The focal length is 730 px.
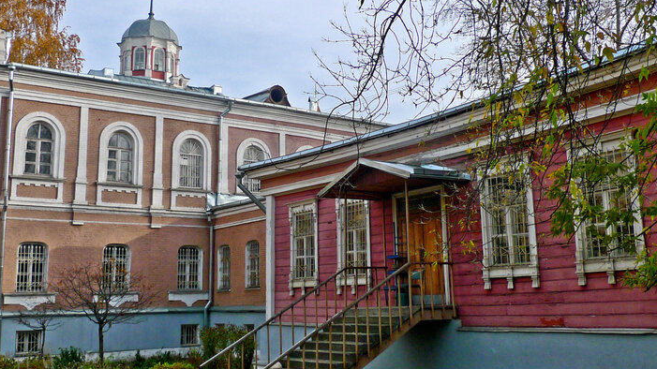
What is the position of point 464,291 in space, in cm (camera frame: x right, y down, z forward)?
(231, 182, 1249)

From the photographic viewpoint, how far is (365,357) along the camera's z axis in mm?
11260

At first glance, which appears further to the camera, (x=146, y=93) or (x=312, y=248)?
(x=146, y=93)

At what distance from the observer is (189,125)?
2553cm

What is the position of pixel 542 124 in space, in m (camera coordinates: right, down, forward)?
(3.20, -0.91, 10.85)

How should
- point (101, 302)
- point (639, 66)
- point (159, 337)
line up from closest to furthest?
point (639, 66), point (101, 302), point (159, 337)

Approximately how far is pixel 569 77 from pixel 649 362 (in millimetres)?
5134

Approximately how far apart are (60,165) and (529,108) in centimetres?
1911

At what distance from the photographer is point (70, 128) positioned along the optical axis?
2305cm

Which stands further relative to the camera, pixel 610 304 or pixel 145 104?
pixel 145 104

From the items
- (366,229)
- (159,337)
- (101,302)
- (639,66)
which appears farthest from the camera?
(159,337)

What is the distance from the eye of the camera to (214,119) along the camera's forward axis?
26.1m

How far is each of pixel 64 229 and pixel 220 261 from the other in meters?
5.12

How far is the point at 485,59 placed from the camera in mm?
6442

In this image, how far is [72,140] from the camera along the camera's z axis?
2305 cm

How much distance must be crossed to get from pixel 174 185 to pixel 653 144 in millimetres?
20632

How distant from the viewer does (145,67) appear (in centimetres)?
3443

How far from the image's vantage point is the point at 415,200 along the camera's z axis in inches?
534

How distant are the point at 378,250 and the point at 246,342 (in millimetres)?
4609

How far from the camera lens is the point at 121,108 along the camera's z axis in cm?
2400

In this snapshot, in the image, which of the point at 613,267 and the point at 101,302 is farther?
the point at 101,302

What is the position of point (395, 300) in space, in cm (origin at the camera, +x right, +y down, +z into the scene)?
(122, 211, 1346)

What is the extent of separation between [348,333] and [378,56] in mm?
7264
